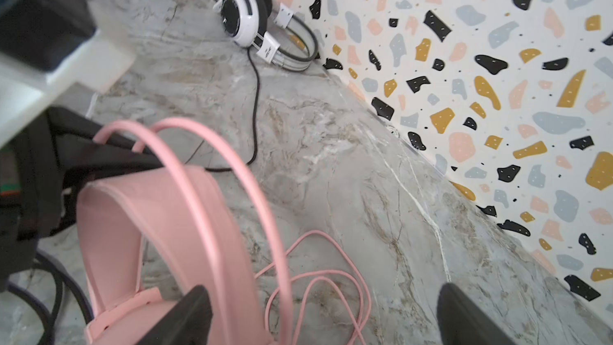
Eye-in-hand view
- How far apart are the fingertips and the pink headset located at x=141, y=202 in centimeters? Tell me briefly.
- Looks like 10.4 cm.
